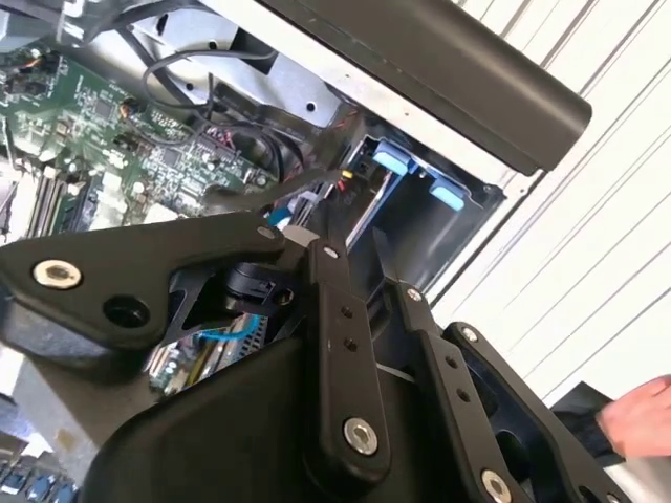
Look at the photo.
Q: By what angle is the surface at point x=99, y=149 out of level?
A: approx. 2 degrees
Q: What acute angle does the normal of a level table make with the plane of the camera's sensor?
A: approx. 62 degrees
